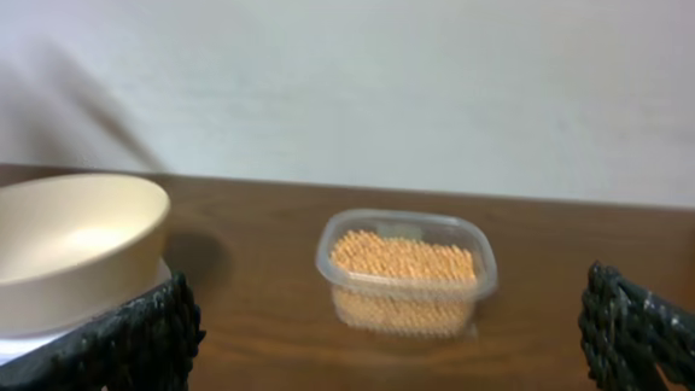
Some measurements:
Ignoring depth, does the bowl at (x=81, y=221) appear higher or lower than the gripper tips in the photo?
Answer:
higher
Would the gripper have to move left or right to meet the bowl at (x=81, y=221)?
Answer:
left
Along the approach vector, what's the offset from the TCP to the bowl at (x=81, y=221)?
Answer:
24.6 centimetres
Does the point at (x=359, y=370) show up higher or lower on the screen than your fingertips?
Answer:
lower
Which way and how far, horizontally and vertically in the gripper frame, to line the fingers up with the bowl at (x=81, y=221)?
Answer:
29.2 centimetres to the left / 12.8 centimetres down
